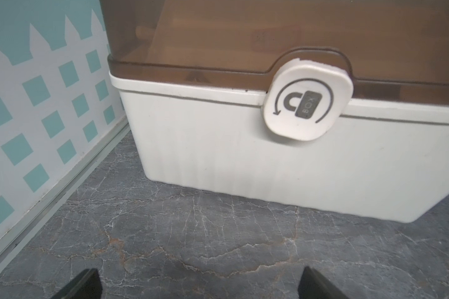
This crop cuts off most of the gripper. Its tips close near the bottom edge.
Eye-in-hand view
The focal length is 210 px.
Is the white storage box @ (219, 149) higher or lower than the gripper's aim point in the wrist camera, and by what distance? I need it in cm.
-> Up 1.2 centimeters.
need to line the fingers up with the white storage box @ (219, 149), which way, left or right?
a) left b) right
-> b
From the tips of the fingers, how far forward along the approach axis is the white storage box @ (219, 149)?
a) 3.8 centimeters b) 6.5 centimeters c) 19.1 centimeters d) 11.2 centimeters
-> d
